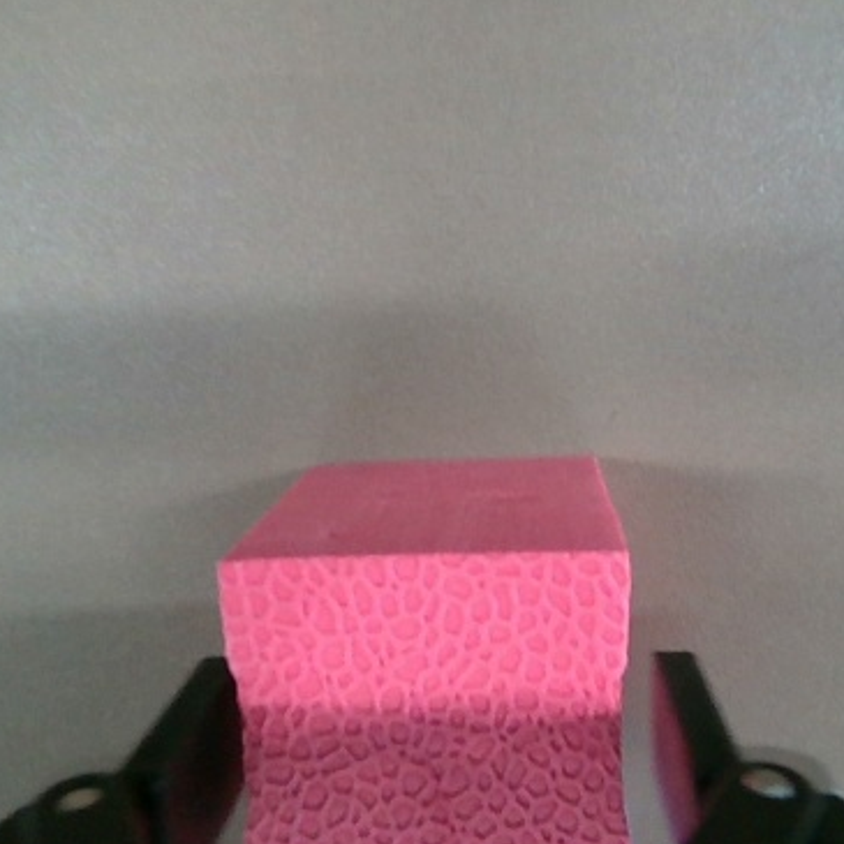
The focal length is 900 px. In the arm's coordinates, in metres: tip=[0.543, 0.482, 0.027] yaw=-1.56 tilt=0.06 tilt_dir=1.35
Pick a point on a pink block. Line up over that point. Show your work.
Pink block: pixel (426, 616)
Spot straight below the gripper: (448, 685)
Offset right in the picture ≈ 0.000 m
Offset up in the picture ≈ 0.024 m
Picture right, in the arm's axes = (cos(yaw), sin(yaw)) = (cos(-1.56), sin(-1.56)) = (0.011, -1.000)
Picture up, in the arm's axes = (-sin(yaw), cos(yaw)) = (1.000, 0.011)
Move = offset right * picture right + offset up * picture up = 0.000 * (0.011, -1.000) + 0.024 * (1.000, 0.011) = (0.024, 0.000) m
Goal = tip + move = (0.543, 0.482) + (0.024, 0.000) = (0.567, 0.482) m
Distance to move = sqrt(0.024^2 + 0.000^2) = 0.024 m
Lined up to begin with (within 0.02 m)? 0.024 >= 0.02, so no
